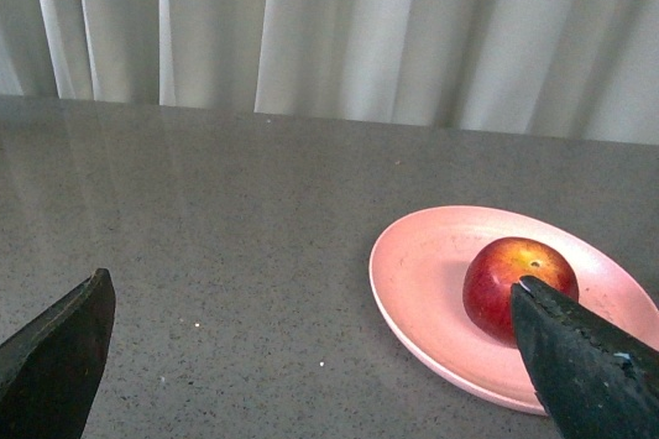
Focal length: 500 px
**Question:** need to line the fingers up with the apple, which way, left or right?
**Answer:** right

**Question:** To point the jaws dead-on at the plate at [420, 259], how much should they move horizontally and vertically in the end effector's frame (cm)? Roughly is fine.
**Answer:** 14 to the right, 23 down

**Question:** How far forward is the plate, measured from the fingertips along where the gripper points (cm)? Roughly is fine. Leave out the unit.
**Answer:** 29

